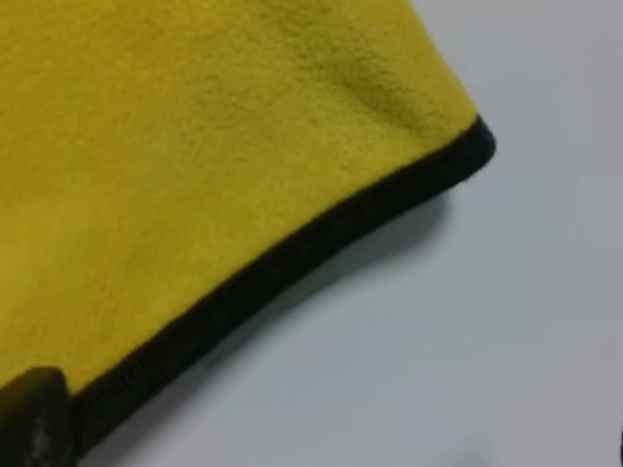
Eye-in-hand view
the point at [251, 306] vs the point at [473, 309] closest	the point at [251, 306]
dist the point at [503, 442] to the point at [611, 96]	4.0in
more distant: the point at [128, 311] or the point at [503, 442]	the point at [503, 442]
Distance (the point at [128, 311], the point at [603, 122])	5.6in
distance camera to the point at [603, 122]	8.0in
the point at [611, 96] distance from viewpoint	8.0in
